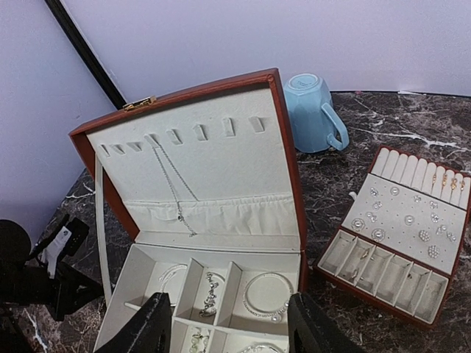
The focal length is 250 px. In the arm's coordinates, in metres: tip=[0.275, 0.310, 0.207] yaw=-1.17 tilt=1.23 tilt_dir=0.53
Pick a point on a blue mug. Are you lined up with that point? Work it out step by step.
Blue mug: pixel (316, 125)
Where the gripper would land if lowered vertically: (290, 343)
Gap right in the picture ≈ 0.088 m
Gap up in the picture ≈ 0.273 m
Picture right, in the arm's axes = (cos(yaw), sin(yaw)) = (cos(-1.17), sin(-1.17)) = (0.390, -0.921)
Picture up, in the arm's axes = (-sin(yaw), cos(yaw)) = (0.921, 0.390)
Move = gap right × picture right + gap up × picture up = 0.088 × (0.390, -0.921) + 0.273 × (0.921, 0.390) = (0.286, 0.025) m
New position = tip + move = (0.275, 0.310) + (0.286, 0.025) = (0.561, 0.335) m
Distance to move = √(0.286² + 0.025²) = 0.287 m
Lined up (within 0.02 m)? 0.287 ≥ 0.02, so no
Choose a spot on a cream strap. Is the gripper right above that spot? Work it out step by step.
Cream strap: pixel (98, 168)
Where the gripper would land if lowered vertically: (290, 343)
Gap right in the picture ≈ -0.179 m
Gap up in the picture ≈ 0.172 m
Picture right, in the arm's axes = (cos(yaw), sin(yaw)) = (cos(-1.17), sin(-1.17)) = (0.390, -0.921)
Picture up, in the arm's axes = (-sin(yaw), cos(yaw)) = (0.921, 0.390)
Move = gap right × picture right + gap up × picture up = -0.179 × (0.390, -0.921) + 0.172 × (0.921, 0.390) = (0.089, 0.232) m
New position = tip + move = (0.275, 0.310) + (0.089, 0.232) = (0.364, 0.542) m
Distance to move = √(0.089² + 0.232²) = 0.248 m
Lined up (within 0.02 m)? 0.248 ≥ 0.02, so no
